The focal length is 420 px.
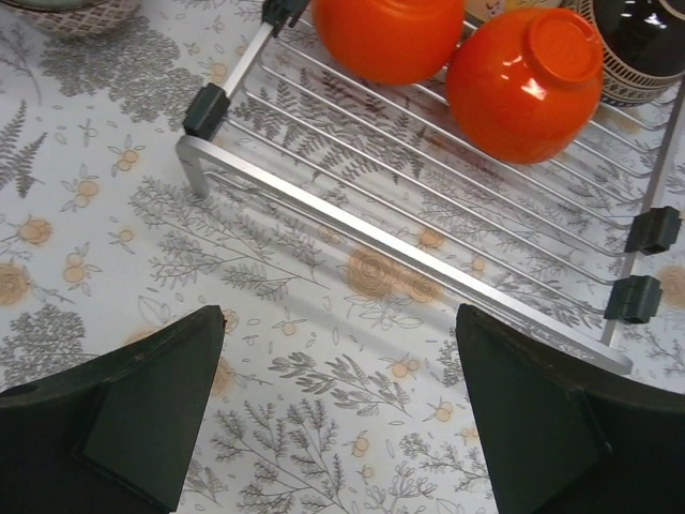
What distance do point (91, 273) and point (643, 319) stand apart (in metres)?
0.363

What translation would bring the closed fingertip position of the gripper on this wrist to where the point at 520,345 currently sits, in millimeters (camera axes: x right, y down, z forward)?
(45, 2, -46)

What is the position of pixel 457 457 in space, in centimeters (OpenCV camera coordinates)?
(8.6, 14.8, 31.5)

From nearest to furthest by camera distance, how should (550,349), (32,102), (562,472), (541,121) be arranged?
1. (562,472)
2. (550,349)
3. (541,121)
4. (32,102)

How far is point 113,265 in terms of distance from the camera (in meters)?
0.289

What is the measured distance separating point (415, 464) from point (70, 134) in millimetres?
345

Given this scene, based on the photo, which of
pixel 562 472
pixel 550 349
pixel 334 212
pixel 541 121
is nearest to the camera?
pixel 562 472

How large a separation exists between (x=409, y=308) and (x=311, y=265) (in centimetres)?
8.2

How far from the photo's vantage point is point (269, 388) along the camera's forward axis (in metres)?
0.297

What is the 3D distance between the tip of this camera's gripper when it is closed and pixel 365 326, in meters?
0.170

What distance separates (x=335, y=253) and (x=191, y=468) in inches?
7.03

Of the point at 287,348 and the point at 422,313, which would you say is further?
the point at 422,313

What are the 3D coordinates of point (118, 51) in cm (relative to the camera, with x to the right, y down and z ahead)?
(-16.8, -15.7, 31.1)

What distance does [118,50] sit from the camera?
31.1cm

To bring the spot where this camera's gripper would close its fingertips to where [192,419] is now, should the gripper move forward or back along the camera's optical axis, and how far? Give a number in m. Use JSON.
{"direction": "back", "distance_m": 0.030}

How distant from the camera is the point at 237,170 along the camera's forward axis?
0.222 meters

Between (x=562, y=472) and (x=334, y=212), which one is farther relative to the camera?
(x=334, y=212)

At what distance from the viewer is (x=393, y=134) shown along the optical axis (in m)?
0.343

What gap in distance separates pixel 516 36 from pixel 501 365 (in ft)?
0.791

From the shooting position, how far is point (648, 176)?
1.263 feet

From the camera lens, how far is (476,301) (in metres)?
0.322

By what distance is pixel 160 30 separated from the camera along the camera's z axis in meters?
0.319

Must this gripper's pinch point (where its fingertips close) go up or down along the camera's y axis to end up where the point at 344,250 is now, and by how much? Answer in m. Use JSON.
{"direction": "up", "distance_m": 0.028}

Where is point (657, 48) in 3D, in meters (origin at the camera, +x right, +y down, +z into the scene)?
(0.221, -0.150, 0.293)

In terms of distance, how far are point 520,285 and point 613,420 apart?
0.302m

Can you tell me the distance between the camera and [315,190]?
0.323 m

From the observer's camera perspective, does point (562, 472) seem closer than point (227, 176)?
Yes
